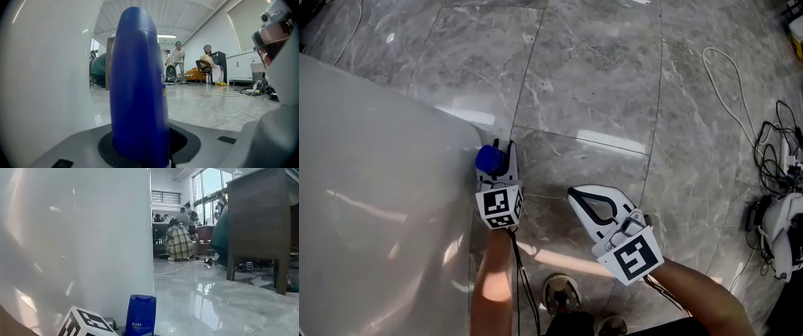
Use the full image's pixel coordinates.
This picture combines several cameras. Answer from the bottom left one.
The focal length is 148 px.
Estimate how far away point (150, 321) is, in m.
0.276
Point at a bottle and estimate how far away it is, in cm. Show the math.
Pixel: (140, 316)
Edge pixels: (126, 316), (155, 319)
Apparent size = sqrt((155 - 126)^2 + (319 - 316)^2) = 29 px
Actual size: about 5.6 cm
Distance from the camera = focal length * actual size / apparent size = 148 * 5.6 / 29 = 28.6 cm
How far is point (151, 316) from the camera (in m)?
0.277
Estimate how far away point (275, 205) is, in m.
0.691
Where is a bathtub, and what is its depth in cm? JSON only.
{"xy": [64, 225], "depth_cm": 30.5}
